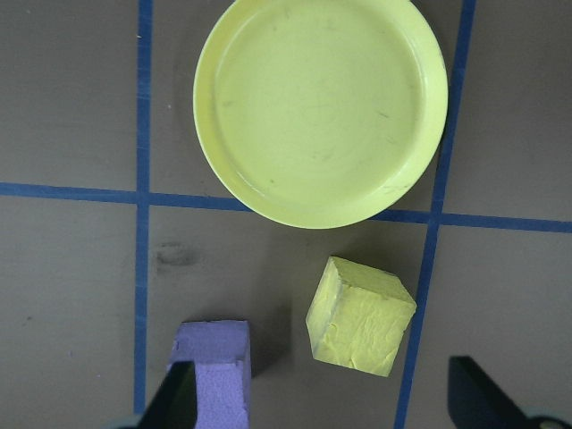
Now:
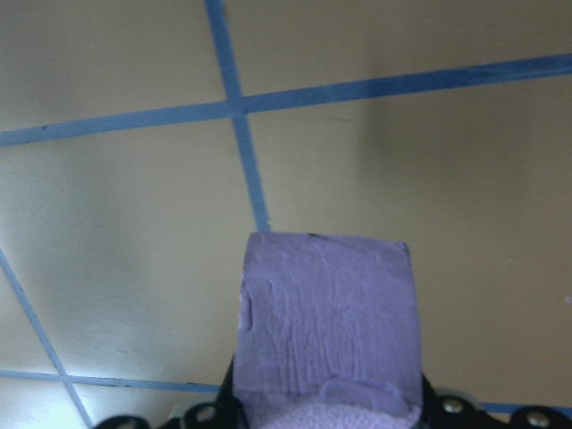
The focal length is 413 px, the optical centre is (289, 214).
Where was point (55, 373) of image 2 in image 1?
out of view
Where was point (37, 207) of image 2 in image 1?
out of view
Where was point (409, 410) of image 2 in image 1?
on the gripper
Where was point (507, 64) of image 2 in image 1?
[12, 185]
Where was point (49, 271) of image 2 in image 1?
out of view
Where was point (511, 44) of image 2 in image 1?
[13, 173]
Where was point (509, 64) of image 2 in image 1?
[13, 185]
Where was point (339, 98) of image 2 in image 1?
out of view
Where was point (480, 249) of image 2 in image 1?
[9, 310]
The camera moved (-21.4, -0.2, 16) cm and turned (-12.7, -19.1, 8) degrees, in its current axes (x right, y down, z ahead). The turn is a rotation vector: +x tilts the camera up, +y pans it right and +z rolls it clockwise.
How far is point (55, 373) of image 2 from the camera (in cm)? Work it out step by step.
Match in image 1: out of view, so can't triangulate
Estimated depth ≈ 40.6 cm
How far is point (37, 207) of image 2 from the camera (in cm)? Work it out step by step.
Match in image 1: out of view, so can't triangulate
Estimated depth ≈ 31.3 cm
